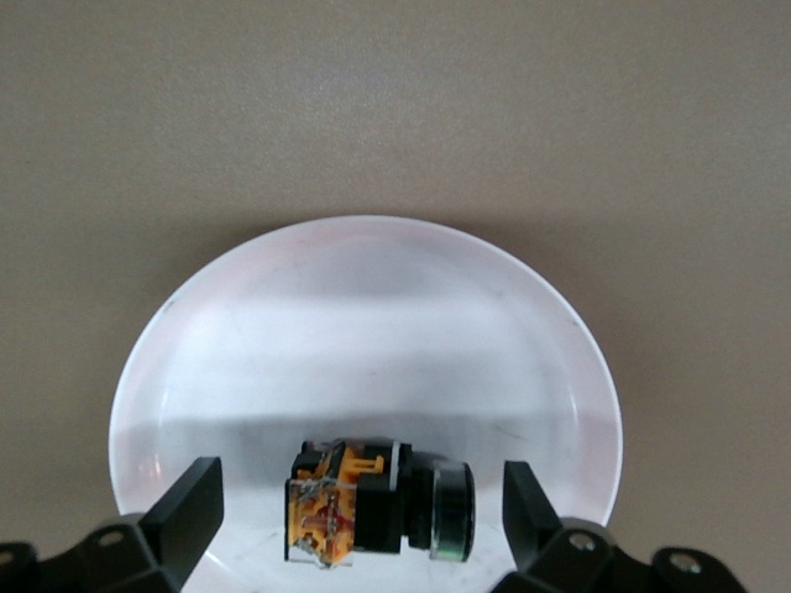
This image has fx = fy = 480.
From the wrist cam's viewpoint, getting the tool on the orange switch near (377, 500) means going down.
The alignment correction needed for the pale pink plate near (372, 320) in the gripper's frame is 0 cm right and 5 cm up.
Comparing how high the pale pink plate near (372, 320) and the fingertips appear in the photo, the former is higher.
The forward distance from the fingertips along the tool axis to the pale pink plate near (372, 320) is 2 cm.
